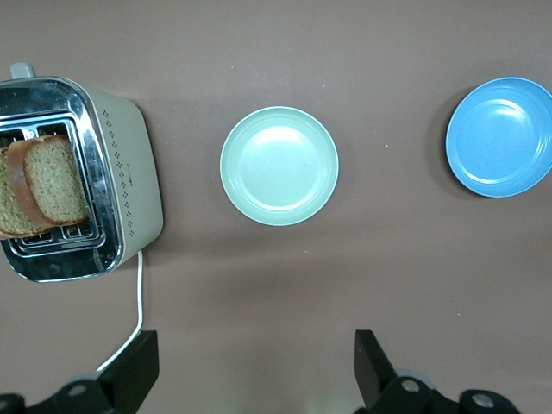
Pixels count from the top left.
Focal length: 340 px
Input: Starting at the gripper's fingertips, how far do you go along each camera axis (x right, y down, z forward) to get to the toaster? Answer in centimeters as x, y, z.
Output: (-20.8, -16.9, 25.2)
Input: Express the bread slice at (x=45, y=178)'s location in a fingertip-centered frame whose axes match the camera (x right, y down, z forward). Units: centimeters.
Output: (-25.3, -9.8, 21.0)
